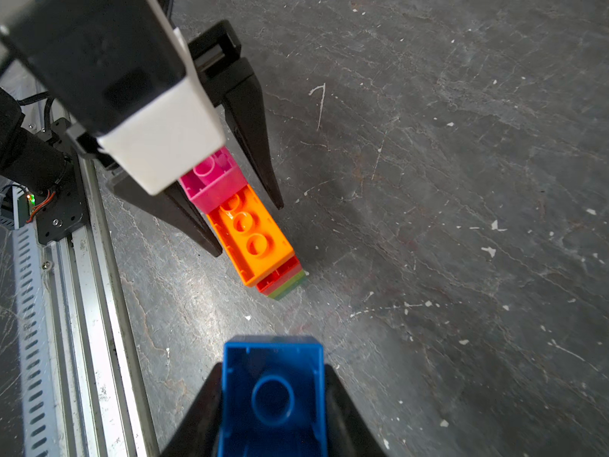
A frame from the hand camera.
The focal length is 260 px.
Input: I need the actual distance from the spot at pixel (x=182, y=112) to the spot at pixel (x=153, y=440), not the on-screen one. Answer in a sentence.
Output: The distance is about 29.3 centimeters.
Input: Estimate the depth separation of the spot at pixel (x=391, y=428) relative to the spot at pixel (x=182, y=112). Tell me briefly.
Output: 14.1 centimeters, approximately.
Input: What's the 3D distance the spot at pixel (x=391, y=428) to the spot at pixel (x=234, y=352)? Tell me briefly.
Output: 20.1 centimeters or so.
